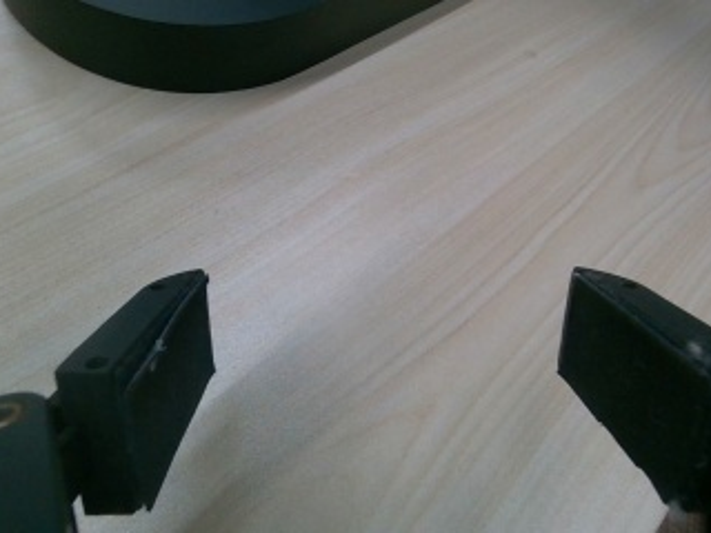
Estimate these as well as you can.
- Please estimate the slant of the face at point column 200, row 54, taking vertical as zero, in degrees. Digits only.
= 1
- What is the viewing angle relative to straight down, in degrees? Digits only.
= 30
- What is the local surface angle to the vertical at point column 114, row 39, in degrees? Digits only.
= 1
